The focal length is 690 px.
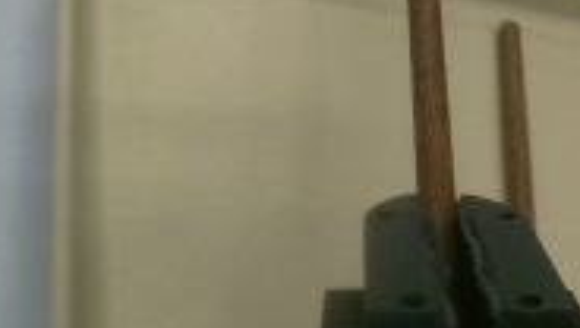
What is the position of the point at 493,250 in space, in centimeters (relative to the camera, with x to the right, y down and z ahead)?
(2.7, 1.1, 8.7)

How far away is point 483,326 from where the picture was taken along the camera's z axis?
7.8cm

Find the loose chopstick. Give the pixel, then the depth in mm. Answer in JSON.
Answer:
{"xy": [515, 118], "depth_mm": 206}

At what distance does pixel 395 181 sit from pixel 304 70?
0.041 meters

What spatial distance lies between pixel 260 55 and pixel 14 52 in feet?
0.197

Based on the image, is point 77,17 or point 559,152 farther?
point 559,152

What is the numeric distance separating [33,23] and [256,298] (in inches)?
3.48

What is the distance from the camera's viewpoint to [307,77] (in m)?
0.192

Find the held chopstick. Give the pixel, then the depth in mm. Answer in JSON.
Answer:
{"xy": [427, 70], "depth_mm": 124}

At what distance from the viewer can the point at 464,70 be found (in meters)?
0.219

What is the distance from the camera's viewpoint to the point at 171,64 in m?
0.178

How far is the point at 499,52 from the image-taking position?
0.229 meters

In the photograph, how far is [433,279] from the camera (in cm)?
8.2

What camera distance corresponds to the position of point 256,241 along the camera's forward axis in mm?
153

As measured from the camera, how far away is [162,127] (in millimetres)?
165

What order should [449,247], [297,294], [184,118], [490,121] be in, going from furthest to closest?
[490,121]
[184,118]
[297,294]
[449,247]

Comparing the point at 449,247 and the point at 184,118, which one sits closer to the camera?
the point at 449,247

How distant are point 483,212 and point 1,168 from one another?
0.100 metres

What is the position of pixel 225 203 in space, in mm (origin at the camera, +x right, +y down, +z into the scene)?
(-14, 9, 157)
